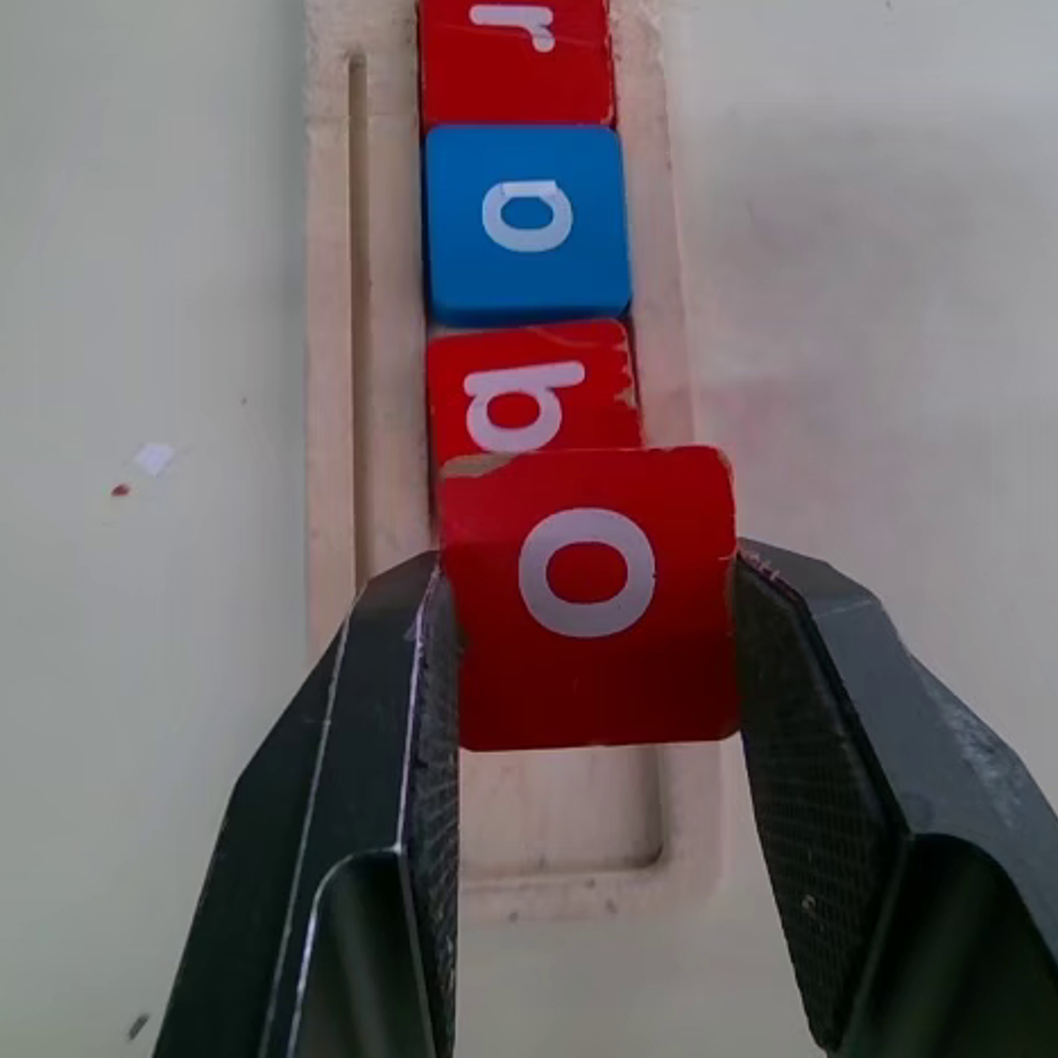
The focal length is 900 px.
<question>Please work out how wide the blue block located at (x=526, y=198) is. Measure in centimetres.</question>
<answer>3.0 centimetres</answer>
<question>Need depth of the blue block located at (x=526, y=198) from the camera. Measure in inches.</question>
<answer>Roughly 5.4 inches from the viewpoint.</answer>
